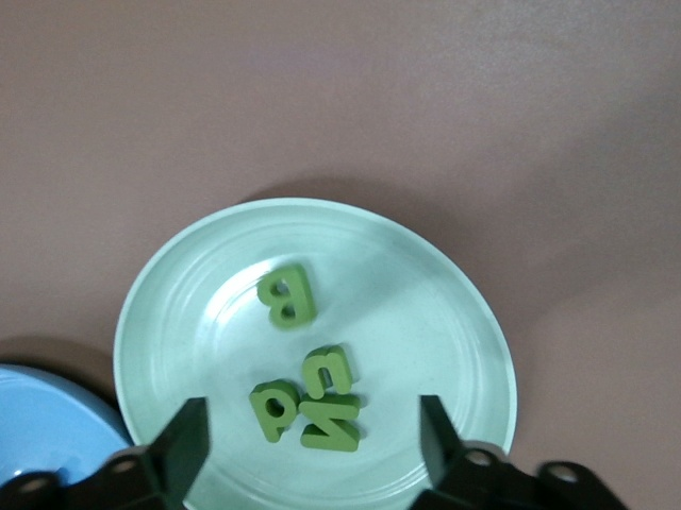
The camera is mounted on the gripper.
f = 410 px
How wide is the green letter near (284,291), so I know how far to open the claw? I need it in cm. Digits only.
2.4
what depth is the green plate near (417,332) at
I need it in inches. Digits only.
8.0
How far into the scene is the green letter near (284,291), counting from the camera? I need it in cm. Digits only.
20.8
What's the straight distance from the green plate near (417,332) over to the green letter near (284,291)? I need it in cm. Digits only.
6.9
